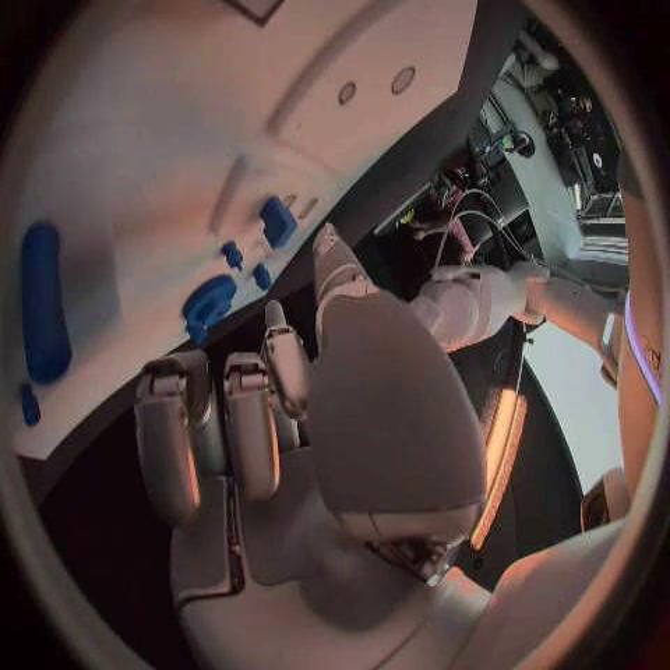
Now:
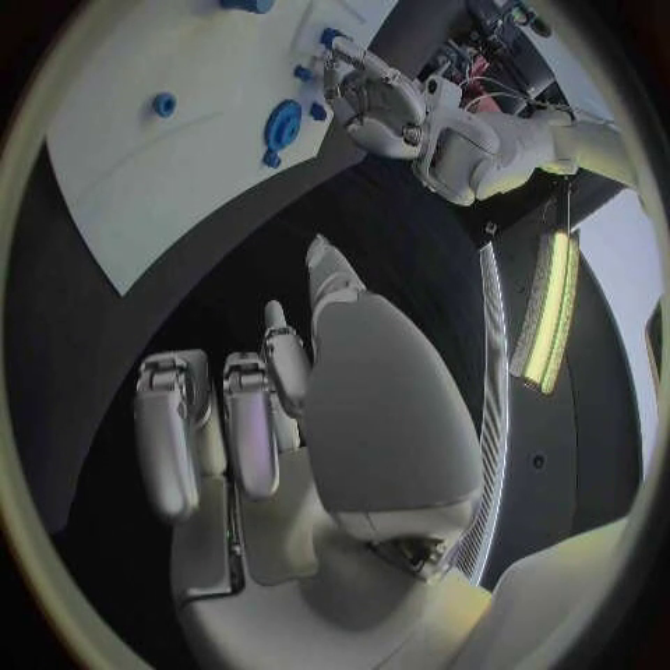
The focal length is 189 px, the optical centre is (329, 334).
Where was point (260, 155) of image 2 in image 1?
[181, 328]
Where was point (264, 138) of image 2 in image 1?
[184, 317]
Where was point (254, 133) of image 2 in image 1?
[168, 319]
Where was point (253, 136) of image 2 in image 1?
[166, 321]
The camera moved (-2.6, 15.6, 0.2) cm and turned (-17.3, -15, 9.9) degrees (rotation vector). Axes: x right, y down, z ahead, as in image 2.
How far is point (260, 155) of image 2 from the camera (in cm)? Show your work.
Match in image 1: (181, 328)
Lens distortion: too large to triangulate
Depth ≈ 20.2 cm
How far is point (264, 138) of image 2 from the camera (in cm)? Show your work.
Match in image 1: (184, 317)
Lens distortion: too large to triangulate
Depth ≈ 18.4 cm
